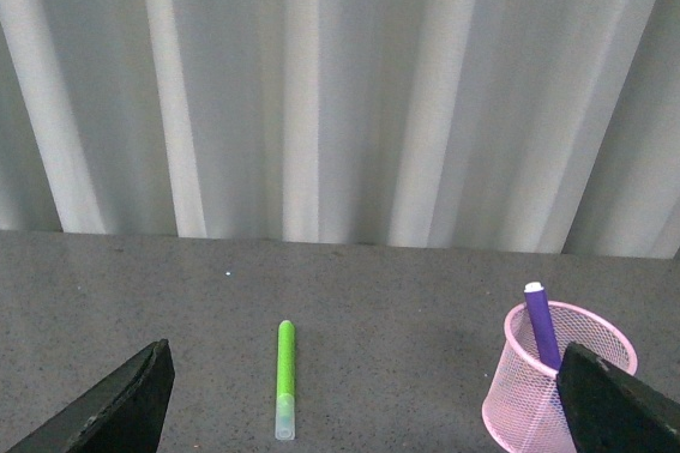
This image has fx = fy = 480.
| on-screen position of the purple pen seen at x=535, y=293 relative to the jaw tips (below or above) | Above |
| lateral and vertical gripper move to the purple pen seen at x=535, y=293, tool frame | Right: 162 mm and down: 138 mm |
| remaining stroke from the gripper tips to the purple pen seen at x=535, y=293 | 232 mm |
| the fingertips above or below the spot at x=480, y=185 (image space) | Below |
